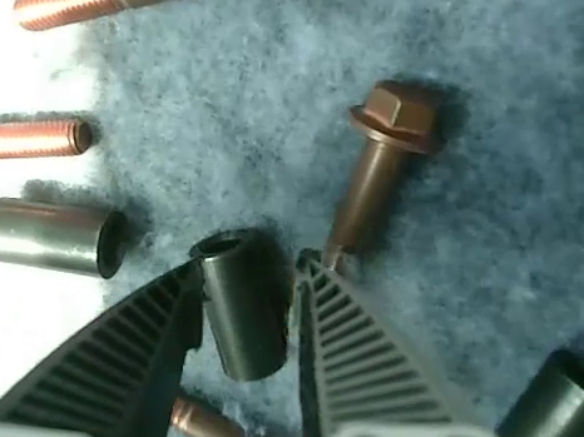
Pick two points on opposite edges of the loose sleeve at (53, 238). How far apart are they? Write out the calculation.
Physical span ≈ 1.7 cm
Opposite edges: (49, 268), (59, 204)
Span in pixels = √((59 - 49)² + (268 - 204)²) = 65 px
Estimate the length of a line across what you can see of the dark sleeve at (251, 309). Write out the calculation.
Physical span ≈ 3.6 cm
Opposite edges: (231, 231), (269, 376)
Span in pixels = √((269 - 231)² + (376 - 231)²) = 150 px
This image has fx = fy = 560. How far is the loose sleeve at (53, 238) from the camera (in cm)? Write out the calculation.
Depth = focal length · physical span / span in pixels = 560 · 1.7 / 65 = 14.6 cm
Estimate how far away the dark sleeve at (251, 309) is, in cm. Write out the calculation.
Depth = focal length · physical span / span in pixels = 560 · 3.6 / 150 = 13.4 cm
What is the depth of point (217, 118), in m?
0.14
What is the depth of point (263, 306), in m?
0.14
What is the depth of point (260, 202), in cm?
13.9
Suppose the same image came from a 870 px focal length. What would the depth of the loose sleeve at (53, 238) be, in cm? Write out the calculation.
Depth = focal length · physical span / span in pixels = 870 · 1.7 / 65 = 22.8 cm
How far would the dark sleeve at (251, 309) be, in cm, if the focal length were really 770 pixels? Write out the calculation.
Depth = focal length · physical span / span in pixels = 770 · 3.6 / 150 = 18.5 cm
